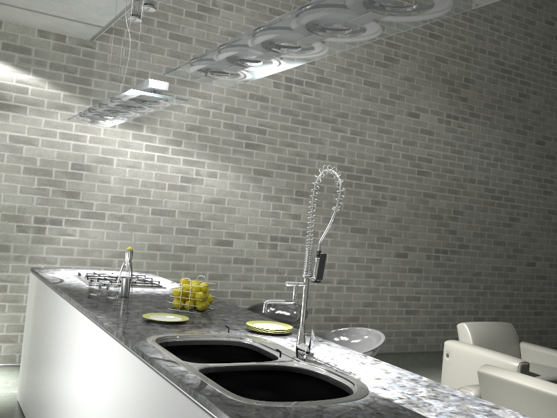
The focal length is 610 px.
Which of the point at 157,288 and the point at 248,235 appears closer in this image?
the point at 157,288

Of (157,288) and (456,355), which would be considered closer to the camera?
(157,288)

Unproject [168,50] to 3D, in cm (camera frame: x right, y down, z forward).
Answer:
(-109, -156, 603)

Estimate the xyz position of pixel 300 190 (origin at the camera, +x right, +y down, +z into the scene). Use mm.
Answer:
(243, -210, 6859)

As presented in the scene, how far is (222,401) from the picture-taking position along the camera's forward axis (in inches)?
67.8

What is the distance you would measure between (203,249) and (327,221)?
156cm

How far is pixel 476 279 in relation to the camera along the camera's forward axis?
831cm

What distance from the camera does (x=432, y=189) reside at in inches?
310

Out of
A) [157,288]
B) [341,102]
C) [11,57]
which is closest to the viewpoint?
[157,288]

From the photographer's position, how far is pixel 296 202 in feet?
22.4

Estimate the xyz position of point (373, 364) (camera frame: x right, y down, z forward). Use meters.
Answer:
(0.36, 0.60, 2.37)

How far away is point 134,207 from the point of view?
19.4 feet

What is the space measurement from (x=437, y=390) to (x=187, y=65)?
4.75 feet

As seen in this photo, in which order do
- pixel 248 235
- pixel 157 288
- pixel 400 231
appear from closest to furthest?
pixel 157 288 → pixel 248 235 → pixel 400 231

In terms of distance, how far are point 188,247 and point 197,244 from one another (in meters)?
0.10

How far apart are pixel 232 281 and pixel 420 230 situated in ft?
8.77

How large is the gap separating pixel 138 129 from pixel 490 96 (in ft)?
16.1

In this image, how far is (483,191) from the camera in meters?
8.32

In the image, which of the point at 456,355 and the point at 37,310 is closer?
the point at 37,310

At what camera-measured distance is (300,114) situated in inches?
269

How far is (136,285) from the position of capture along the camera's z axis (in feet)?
13.0

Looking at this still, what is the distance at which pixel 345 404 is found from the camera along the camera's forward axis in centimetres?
181

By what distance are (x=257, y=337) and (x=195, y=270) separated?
367 cm
